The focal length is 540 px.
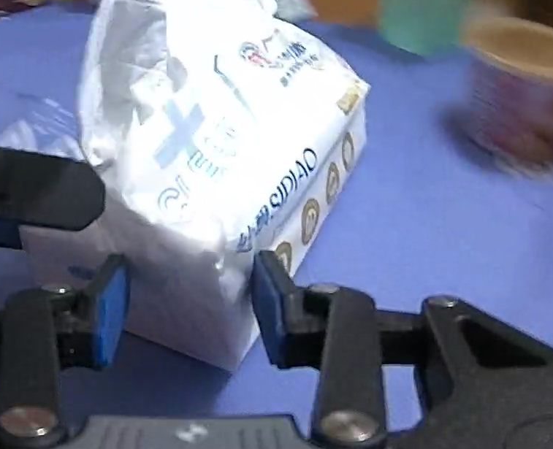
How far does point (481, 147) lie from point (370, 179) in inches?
2.86

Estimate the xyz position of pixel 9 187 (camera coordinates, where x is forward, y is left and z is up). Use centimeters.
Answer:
(12.1, 6.5, 0.8)

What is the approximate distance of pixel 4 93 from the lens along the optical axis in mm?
344

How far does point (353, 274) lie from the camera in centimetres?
21.6

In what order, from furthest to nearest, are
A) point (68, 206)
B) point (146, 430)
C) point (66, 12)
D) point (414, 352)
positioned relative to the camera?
point (66, 12) → point (68, 206) → point (414, 352) → point (146, 430)

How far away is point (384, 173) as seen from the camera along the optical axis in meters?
0.269

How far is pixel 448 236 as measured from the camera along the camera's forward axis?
0.752 ft

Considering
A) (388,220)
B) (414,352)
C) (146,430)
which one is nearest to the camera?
(146,430)

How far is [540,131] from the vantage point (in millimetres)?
262

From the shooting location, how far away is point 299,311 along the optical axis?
10.3cm

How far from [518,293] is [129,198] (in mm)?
157

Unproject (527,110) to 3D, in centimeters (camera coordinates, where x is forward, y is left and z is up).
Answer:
(25.9, -13.3, 5.4)

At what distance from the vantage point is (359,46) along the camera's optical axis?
16.23 inches

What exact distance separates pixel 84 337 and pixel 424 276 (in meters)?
0.152

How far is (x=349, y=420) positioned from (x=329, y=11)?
0.493m

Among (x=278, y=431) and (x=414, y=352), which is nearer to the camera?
(x=278, y=431)

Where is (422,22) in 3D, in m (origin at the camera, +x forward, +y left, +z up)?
(0.382, -0.114, 0.147)

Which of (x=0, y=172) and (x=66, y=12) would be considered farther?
(x=66, y=12)

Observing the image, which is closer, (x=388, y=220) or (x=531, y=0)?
(x=388, y=220)

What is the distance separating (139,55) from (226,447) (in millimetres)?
87

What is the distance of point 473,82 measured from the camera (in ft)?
0.926

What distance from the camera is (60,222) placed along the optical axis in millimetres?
119

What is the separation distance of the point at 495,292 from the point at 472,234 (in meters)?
0.035
